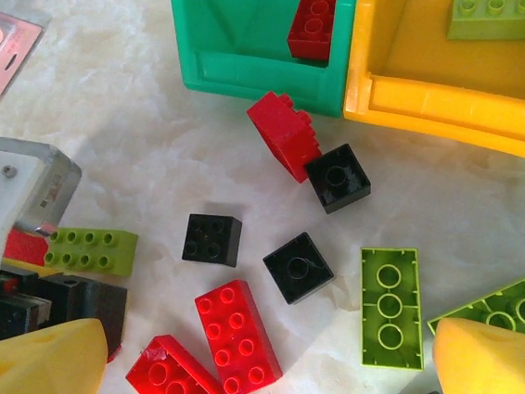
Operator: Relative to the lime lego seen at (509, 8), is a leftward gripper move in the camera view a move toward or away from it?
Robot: away from
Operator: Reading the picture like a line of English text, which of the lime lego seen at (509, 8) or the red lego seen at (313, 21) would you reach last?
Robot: the lime lego
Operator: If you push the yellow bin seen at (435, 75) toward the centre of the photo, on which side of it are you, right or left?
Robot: right
